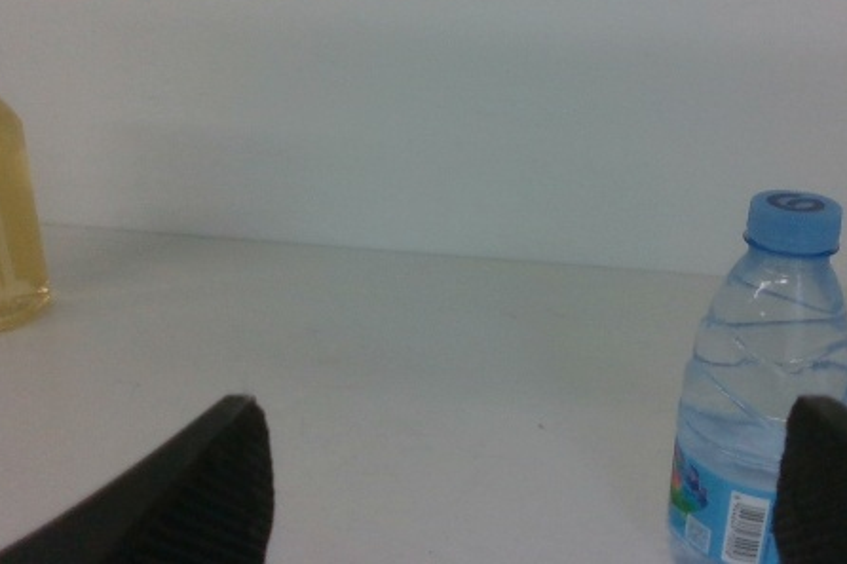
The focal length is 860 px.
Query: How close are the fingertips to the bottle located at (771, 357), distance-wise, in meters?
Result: 0.216m
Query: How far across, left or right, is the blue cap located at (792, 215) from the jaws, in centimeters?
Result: right 10.0cm
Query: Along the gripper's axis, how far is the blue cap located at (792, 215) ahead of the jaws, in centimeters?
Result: 18.4cm
